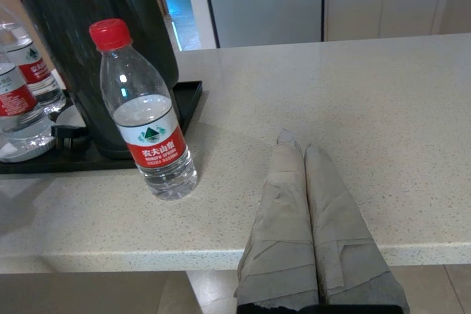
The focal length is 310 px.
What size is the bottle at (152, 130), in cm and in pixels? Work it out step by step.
Actual size ≈ 20.2 cm
Edge pixels: (98, 21), (185, 195)
Size in the image = √((185 − 98)² + (195 − 21)²) = 195 px
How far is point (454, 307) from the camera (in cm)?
109.7
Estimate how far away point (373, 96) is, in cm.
53.2
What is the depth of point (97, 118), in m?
0.415
